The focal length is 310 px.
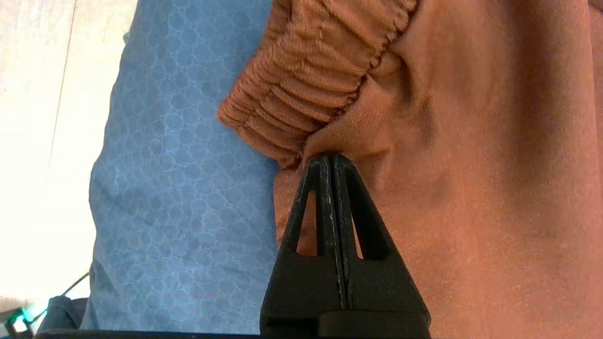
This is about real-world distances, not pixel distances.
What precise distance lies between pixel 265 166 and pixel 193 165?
0.105ft

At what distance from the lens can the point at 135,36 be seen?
0.142 meters

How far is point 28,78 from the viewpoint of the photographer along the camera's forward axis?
704 millimetres

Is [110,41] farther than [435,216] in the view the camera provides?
Yes

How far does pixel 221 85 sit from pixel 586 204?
0.171 meters

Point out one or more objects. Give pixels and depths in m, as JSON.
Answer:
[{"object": "gathered elastic waistband", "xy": [311, 70], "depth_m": 0.108}]

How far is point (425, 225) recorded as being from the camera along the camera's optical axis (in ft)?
0.455

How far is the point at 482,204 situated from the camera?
0.145 meters

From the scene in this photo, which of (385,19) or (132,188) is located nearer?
(385,19)

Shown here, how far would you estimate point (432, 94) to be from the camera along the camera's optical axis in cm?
12.3

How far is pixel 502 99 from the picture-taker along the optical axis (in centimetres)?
13.2

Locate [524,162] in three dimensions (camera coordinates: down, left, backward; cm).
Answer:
(-0.5, -10.1, -13.7)

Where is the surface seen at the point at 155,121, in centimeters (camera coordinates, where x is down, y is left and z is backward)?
(-2.4, 6.6, -13.7)

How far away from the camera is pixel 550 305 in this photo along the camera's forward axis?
0.162 metres

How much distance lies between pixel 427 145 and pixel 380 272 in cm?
7.2

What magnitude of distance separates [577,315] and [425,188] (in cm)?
12.1

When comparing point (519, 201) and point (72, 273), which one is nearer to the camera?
point (519, 201)

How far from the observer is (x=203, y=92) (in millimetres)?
129
